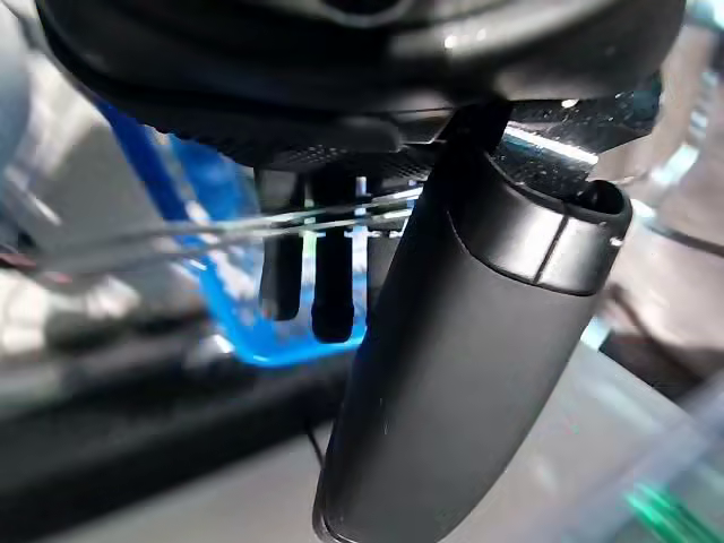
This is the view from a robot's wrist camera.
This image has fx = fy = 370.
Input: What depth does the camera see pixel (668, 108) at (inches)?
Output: Roughly 32.9 inches.
